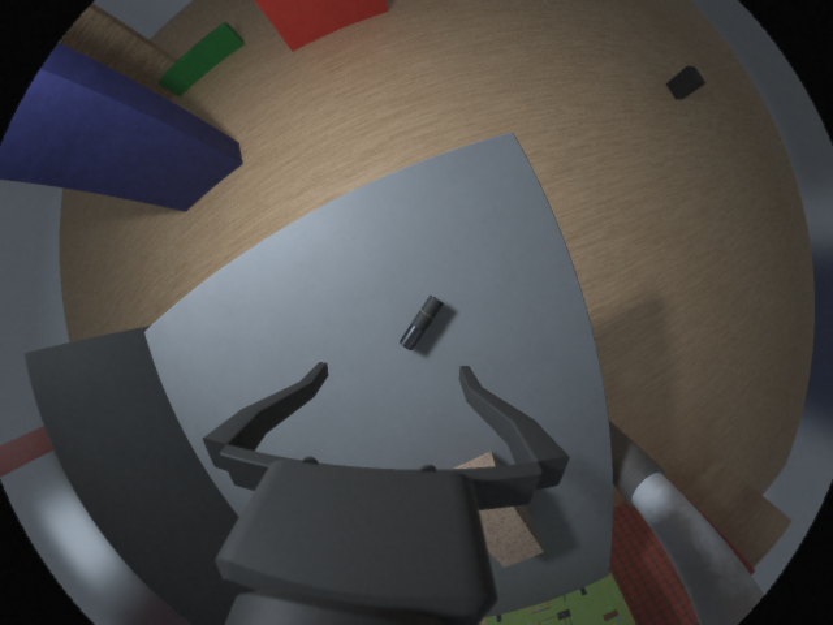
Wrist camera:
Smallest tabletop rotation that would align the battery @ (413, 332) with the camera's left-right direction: 57°
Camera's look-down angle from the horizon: 82°
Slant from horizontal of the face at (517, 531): 0°
